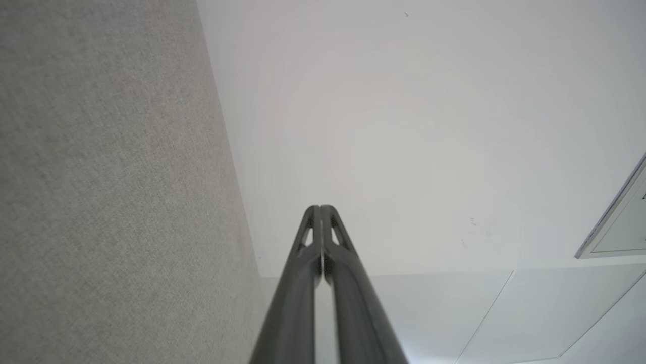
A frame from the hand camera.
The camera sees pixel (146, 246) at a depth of 20.2 cm.
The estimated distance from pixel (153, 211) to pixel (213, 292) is 16.1 cm.
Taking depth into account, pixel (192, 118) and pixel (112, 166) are 12.8 cm apart.
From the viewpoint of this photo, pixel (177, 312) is 23.9 cm away.
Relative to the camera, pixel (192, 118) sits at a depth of 28.7 cm.
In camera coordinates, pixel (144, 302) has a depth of 19.7 cm.
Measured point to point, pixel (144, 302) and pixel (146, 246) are 4.5 cm apart.
